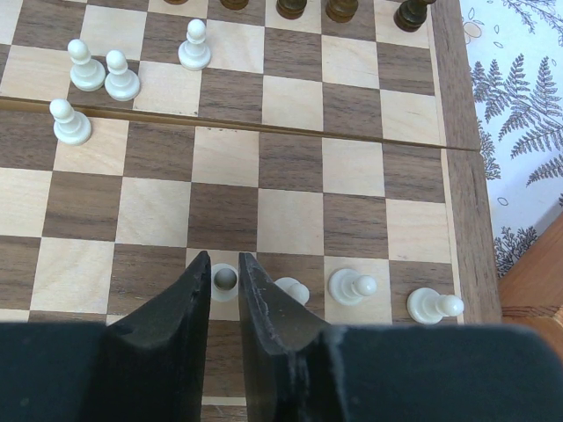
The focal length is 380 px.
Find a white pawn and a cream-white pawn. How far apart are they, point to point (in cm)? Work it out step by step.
White pawn: at (123, 83), depth ≈ 17.2 cm
Cream-white pawn: at (432, 305), depth ≈ 16.0 cm
Offset across the image ≈ 16.6 cm
Depth offset = 17.2 - 16.0 = 1.2 cm
Straight-line distance = √(offset across the image² + depth offset²) = √(16.6² + 1.2²) = 16.6 cm
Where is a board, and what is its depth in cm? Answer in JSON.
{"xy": [312, 75], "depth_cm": 19.4}
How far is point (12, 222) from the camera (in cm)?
16.0
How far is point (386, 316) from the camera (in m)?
0.167
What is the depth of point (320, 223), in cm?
17.4
